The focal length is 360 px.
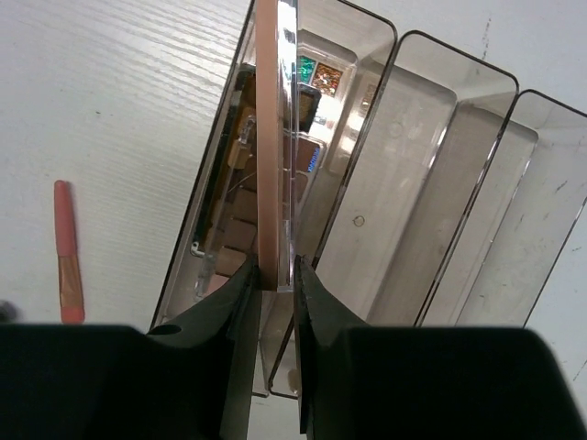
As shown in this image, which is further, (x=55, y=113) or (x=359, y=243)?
(x=359, y=243)

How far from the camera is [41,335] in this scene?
0.034 meters

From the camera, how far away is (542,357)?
3.3cm

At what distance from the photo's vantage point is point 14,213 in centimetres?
23.7

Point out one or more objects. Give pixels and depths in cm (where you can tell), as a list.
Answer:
- clear box (440,165)
- flat pink-brown palette (271,137): 11.4 cm

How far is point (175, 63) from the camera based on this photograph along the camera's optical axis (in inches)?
9.08

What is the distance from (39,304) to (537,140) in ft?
1.296

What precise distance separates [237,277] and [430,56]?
0.176 metres

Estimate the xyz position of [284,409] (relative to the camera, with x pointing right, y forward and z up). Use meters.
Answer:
(-0.008, 0.304, -0.156)

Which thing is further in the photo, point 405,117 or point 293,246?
point 405,117

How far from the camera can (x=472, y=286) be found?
304mm

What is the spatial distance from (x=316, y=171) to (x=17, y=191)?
0.197 m

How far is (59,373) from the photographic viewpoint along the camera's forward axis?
32 millimetres

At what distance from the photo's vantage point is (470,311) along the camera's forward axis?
0.308m

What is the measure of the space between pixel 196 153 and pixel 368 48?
132mm

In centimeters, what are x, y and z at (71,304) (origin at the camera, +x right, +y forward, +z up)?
(-15.8, 25.2, -5.6)

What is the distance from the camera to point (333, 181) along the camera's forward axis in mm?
233

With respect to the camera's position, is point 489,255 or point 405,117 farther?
point 489,255
